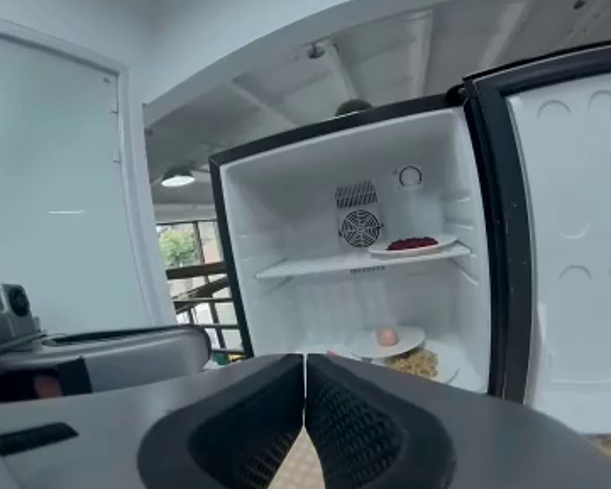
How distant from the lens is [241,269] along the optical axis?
1.361 ft

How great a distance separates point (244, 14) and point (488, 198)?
1.683 m

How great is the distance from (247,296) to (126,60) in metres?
1.938

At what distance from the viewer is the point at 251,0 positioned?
44.94 inches

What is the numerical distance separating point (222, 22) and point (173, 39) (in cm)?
43.2

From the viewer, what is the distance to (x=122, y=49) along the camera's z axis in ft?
4.070

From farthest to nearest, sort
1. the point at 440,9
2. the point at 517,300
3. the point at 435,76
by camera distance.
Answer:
the point at 435,76 → the point at 440,9 → the point at 517,300

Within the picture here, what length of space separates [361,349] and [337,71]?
3.803m

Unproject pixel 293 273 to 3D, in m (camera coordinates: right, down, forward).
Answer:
(-0.020, 0.048, 0.423)

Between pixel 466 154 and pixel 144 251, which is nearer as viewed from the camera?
pixel 466 154

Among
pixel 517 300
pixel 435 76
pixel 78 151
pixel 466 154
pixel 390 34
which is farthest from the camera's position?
pixel 435 76

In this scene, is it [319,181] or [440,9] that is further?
[440,9]

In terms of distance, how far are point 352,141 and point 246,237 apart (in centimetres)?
23.6

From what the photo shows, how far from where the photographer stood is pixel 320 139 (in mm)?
339

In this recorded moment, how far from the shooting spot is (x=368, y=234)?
1.726 ft

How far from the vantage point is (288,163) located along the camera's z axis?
16.36 inches

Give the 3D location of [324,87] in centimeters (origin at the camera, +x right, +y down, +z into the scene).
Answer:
(29.5, -246.8, 359.9)

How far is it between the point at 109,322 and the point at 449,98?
1.606 m

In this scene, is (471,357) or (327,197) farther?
(327,197)

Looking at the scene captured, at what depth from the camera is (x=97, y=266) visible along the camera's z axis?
112.2 cm

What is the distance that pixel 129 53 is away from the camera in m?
1.292

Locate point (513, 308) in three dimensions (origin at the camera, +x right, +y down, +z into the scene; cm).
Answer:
(23.7, 7.6, 24.2)

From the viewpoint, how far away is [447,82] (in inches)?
135.66
